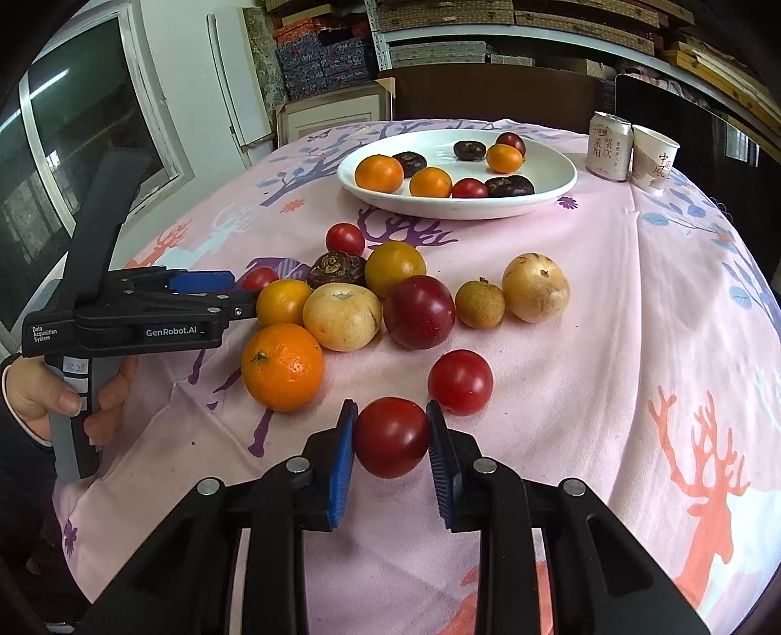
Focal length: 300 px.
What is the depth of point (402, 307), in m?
0.15
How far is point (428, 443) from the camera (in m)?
0.11
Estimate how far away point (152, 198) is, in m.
0.89
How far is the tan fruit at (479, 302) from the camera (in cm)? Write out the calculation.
True size: about 2.7 cm
Edges: (476, 280), (483, 329)
Apparent size = sqrt((483 - 476)^2 + (329 - 280)^2) = 49 px
Distance = focal length * true size / apparent size = 300 * 2.7 / 49 = 16.5 cm
